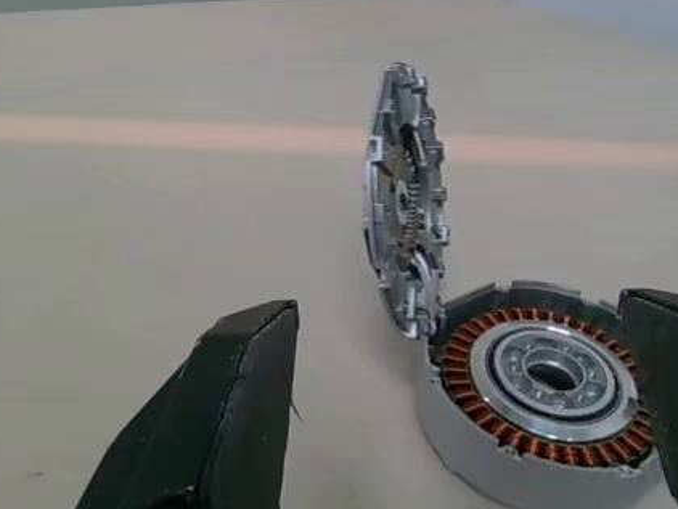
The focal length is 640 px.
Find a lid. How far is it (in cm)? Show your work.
Location: (404, 206)
Endpoints: (406, 65), (406, 336)
Size in pixels = 336 - 65 = 271 px
True size ≈ 6.8 cm
Depth = focal length · true size / size in pixels = 640 · 6.8 / 271 = 16.1 cm
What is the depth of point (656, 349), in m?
0.093
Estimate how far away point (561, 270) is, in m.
0.255
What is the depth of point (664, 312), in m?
0.091
